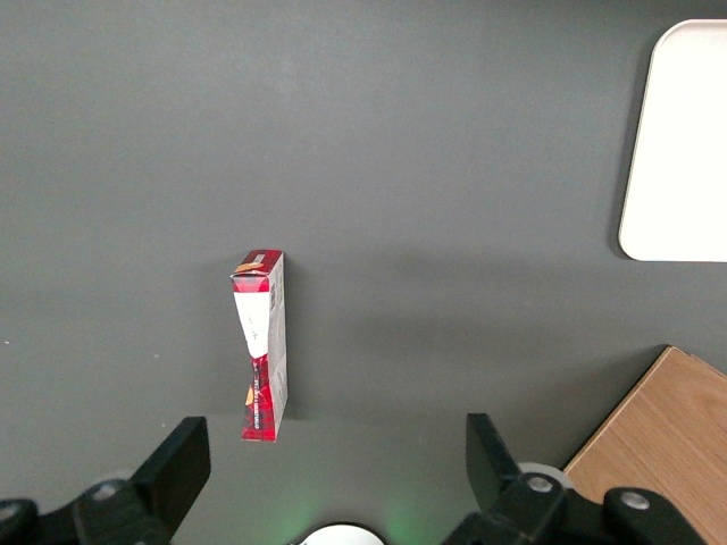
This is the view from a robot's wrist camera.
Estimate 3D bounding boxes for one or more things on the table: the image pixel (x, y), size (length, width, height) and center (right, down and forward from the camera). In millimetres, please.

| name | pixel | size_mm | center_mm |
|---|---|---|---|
| red and white box | [258, 282] | [208, 45, 106] | [-117, 81, 534] |

